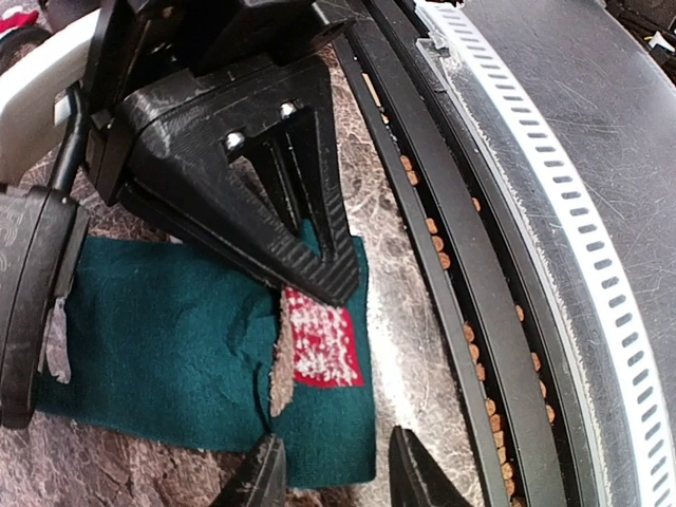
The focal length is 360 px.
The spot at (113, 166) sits 83 millimetres from the camera.
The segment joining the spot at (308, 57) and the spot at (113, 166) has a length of 66 millimetres.
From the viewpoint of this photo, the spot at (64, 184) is 73 millimetres away.
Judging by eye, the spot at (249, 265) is 112 millimetres from the camera.
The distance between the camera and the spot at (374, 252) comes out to 150 millimetres.
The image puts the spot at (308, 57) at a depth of 101 millimetres.
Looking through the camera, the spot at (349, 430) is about 100 millimetres away.
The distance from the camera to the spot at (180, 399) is 112 millimetres.
